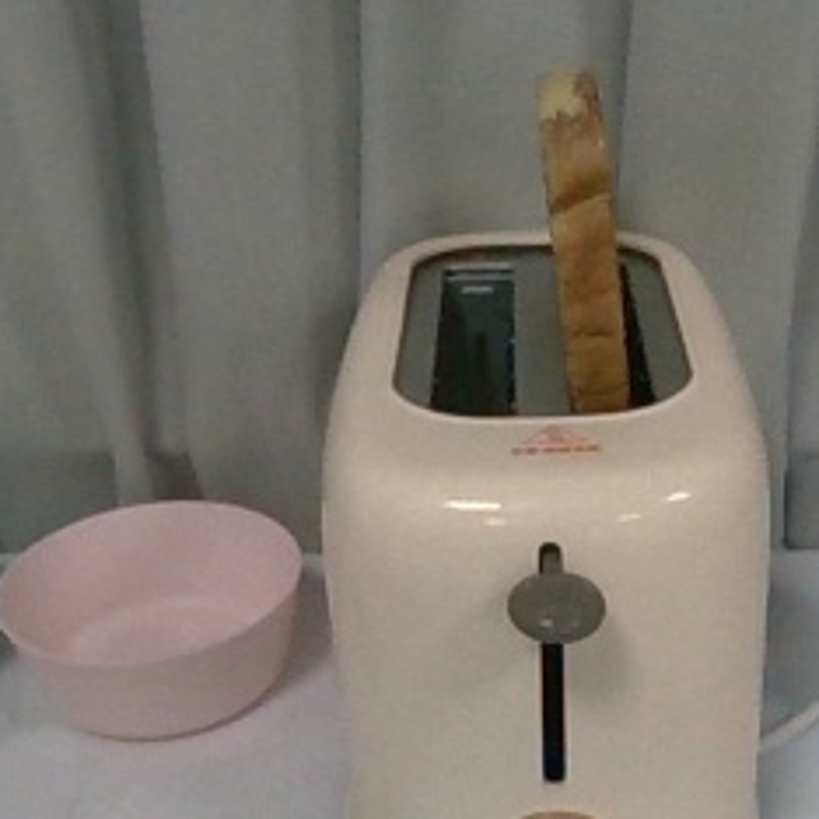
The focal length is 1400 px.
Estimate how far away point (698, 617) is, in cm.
38.2
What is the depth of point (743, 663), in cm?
40.1
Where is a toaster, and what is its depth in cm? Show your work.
Location: (544, 568)
Endpoints: (327, 582), (764, 582)
Size in the image = 764 − 327 = 437 px
True size ≈ 12.3 cm
Distance = focal length × true size / size in the image = 1400 × 12.3 / 437 = 39.4 cm
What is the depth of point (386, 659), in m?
0.390
